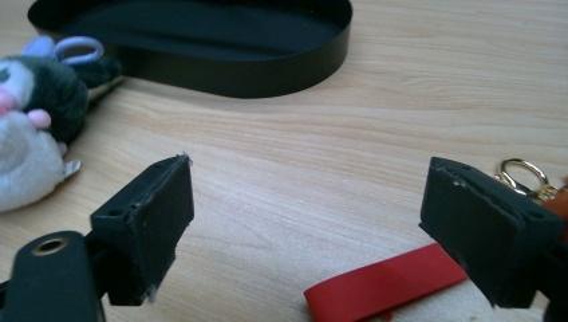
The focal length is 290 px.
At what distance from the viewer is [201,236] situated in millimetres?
140

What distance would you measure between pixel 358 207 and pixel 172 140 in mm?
120

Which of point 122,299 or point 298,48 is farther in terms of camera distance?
point 298,48

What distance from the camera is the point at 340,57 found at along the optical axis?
0.221 m

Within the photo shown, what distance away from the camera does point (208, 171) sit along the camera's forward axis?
0.166 metres

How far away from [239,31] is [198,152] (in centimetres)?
15.0

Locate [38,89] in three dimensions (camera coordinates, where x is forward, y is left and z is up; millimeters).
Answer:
(157, 133, 39)

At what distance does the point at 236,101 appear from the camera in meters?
0.207

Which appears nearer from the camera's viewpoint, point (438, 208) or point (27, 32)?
point (438, 208)

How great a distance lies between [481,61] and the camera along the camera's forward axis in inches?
8.98

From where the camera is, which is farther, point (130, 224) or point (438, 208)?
point (438, 208)

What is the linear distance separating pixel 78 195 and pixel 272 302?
122 millimetres

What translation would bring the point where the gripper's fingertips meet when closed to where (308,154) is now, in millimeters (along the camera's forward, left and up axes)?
(59, -6, 10)

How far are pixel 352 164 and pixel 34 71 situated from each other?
184 mm

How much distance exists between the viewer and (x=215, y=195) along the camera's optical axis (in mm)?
155

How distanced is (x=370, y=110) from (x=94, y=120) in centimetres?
18.9

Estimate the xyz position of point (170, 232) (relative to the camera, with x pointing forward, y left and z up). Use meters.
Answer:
(0.079, 0.031, -0.020)

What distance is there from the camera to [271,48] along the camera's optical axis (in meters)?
0.248

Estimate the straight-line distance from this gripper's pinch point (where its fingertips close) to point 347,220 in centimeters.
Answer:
4.4

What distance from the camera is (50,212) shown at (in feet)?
0.499

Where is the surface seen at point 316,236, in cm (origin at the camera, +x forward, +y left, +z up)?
(13.8, -1.6, -3.6)

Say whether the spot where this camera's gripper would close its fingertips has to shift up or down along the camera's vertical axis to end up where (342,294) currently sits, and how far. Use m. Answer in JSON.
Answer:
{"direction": "down", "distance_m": 0.044}

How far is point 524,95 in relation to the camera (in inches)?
7.82

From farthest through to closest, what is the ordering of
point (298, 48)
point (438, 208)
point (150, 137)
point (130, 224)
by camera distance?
point (298, 48)
point (150, 137)
point (438, 208)
point (130, 224)

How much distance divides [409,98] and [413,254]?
0.394 feet

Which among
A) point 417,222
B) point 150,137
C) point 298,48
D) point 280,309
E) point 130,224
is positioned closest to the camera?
point 130,224

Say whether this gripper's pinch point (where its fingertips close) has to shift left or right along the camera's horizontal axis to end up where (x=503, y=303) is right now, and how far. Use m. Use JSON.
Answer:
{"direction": "right", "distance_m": 0.040}
